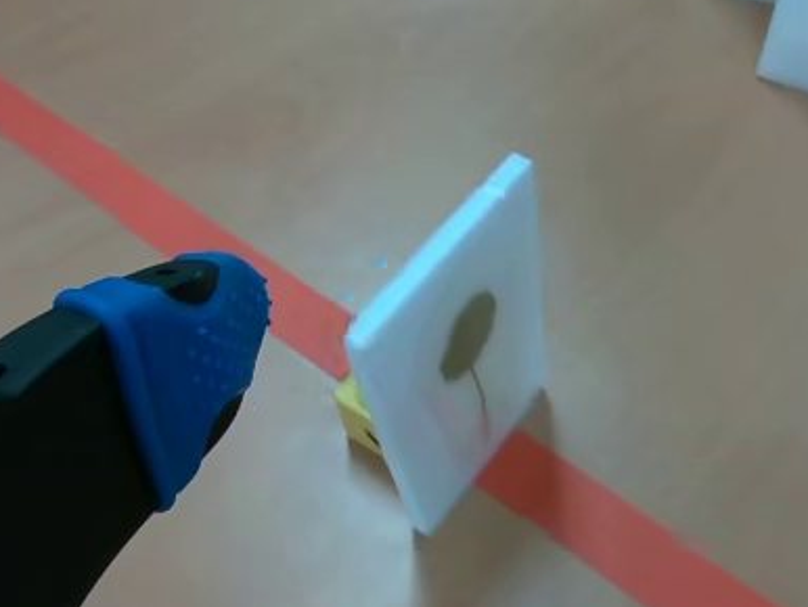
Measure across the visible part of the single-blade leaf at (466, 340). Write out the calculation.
Real size ≈ 2.1 cm
Edges: (448, 379), (489, 292)
Size in pixels = √((489 − 448)² + (379 − 292)²) = 96 px
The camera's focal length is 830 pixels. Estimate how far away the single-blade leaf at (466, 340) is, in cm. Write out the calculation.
Distance = focal length × real size ÷ size in pixels = 830 × 2.1 ÷ 96 = 18.2 cm
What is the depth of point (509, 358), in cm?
20.7
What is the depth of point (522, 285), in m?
0.196
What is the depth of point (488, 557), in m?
0.204
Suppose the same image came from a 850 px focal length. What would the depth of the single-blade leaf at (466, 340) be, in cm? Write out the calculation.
Distance = focal length × real size ÷ size in pixels = 850 × 2.1 ÷ 96 = 18.6 cm
